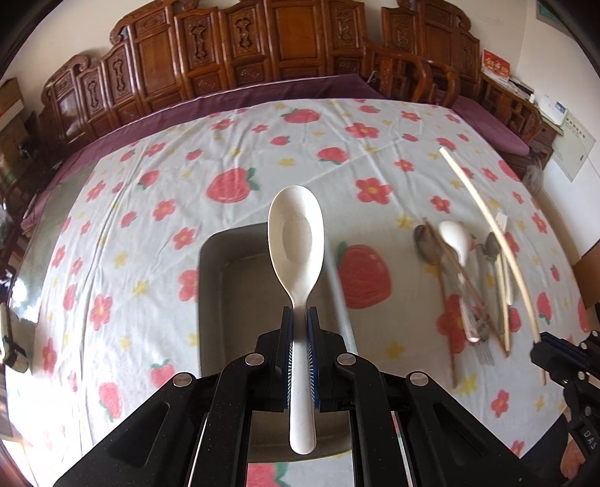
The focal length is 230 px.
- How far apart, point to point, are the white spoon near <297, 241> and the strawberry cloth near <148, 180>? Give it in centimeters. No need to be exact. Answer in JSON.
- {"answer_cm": 39}
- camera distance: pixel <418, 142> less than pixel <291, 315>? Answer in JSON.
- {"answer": false}
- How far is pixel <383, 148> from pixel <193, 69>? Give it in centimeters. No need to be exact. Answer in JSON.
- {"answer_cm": 105}
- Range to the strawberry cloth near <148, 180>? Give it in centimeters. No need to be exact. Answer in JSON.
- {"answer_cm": 37}
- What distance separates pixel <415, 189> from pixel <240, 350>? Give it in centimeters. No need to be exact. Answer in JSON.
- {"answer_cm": 32}
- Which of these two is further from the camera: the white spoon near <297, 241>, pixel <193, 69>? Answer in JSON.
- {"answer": "pixel <193, 69>"}
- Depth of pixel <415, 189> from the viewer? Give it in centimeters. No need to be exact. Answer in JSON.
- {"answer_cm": 32}
